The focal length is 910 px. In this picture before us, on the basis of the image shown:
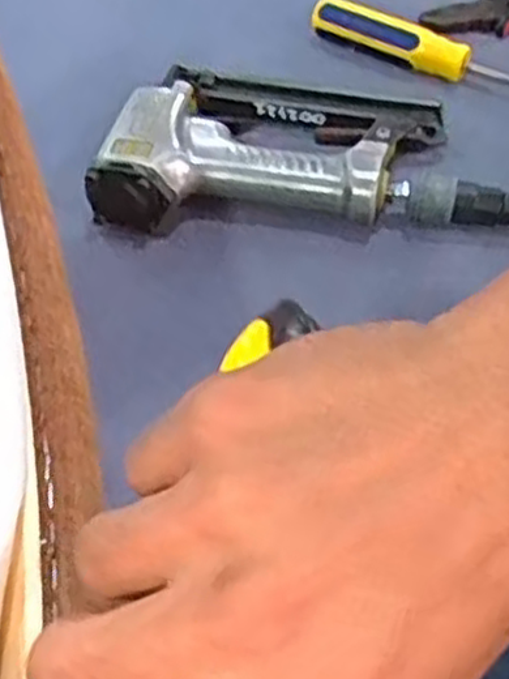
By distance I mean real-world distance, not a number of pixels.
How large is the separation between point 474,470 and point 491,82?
1.615 ft

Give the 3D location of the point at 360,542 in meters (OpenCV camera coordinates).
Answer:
(0.020, 0.038, 0.169)

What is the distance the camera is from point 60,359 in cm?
27.7

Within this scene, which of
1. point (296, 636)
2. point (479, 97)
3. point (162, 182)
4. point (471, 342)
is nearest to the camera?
point (296, 636)

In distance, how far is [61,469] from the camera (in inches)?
10.03

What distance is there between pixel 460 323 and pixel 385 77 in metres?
0.483

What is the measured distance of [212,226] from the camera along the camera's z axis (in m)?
0.547

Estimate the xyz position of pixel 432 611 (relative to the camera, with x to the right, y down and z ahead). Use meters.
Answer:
(0.033, 0.051, 0.169)

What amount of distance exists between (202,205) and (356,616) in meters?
0.409

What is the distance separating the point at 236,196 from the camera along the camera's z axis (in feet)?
1.796

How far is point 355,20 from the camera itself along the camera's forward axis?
2.077 ft

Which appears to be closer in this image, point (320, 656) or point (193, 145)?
point (320, 656)

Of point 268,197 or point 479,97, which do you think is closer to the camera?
point 268,197

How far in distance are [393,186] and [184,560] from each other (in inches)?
15.55

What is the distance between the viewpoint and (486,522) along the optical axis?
0.171m

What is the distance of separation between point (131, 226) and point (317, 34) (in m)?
0.213

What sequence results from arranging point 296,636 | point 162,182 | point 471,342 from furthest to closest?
point 162,182 > point 471,342 > point 296,636

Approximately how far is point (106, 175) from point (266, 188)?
94mm

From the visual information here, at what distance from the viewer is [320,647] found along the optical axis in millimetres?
166

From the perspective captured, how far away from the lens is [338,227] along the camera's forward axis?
0.542 m

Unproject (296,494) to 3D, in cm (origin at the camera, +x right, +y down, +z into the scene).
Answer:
(0.8, 3.0, 17.3)

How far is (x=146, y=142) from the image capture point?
54.0 cm

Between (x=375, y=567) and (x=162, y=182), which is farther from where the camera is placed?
(x=162, y=182)
